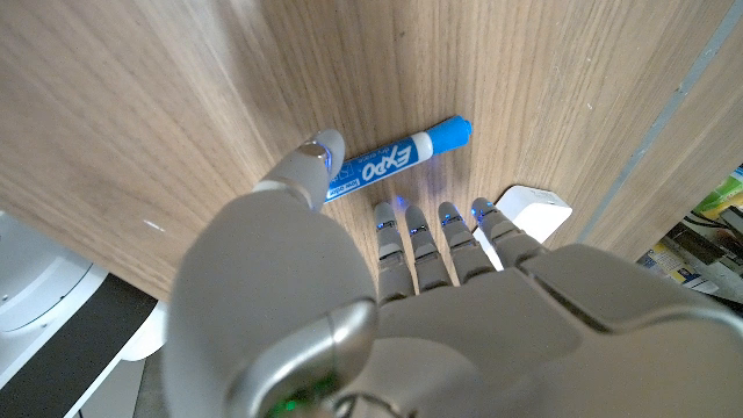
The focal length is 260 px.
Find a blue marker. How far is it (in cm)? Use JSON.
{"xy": [395, 157], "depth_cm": 15.8}
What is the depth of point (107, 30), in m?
0.095
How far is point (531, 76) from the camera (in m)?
0.167
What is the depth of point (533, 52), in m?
0.156
